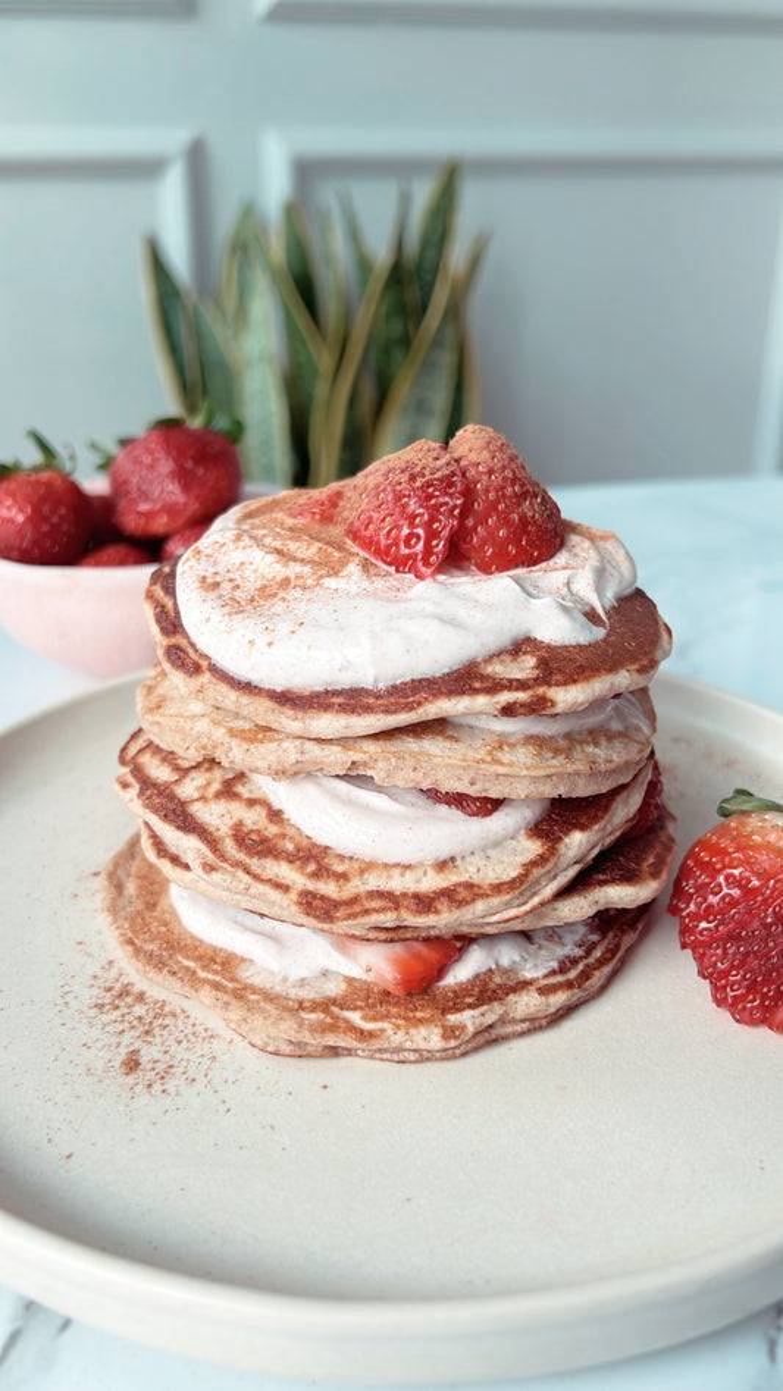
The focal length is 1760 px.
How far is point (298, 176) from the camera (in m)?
0.878
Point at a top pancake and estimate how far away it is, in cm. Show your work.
Position in the image: (425, 695)
Edges: (174, 682), (658, 664)
Apparent span = √((658 - 174)² + (682 - 664)²) = 484 px
Physical span ≈ 9.2 cm
Distance = focal length × physical span / apparent span = 1760 × 9.2 / 484 = 33.5 cm
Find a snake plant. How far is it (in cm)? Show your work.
Position in the image: (325, 335)
Edges: (160, 367), (466, 309)
Apparent span = √((466 - 160)² + (367 - 309)²) = 311 px
Physical span ≈ 14.7 cm
Distance = focal length × physical span / apparent span = 1760 × 14.7 / 311 = 83.2 cm
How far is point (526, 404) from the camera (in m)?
1.007
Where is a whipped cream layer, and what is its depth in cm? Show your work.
Position in the image: (375, 610)
Edges: (181, 605), (626, 592)
Apparent span = √((626 - 181)² + (605 - 592)²) = 445 px
Physical span ≈ 8.6 cm
Distance = focal length × physical span / apparent span = 1760 × 8.6 / 445 = 34.0 cm
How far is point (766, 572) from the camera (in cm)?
58.1
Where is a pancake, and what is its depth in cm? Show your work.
Position in the image: (353, 999)
Edges: (128, 959), (595, 995)
Apparent span = √((595 - 128)² + (995 - 959)²) = 468 px
Physical span ≈ 9.3 cm
Distance = focal length × physical span / apparent span = 1760 × 9.3 / 468 = 35.0 cm
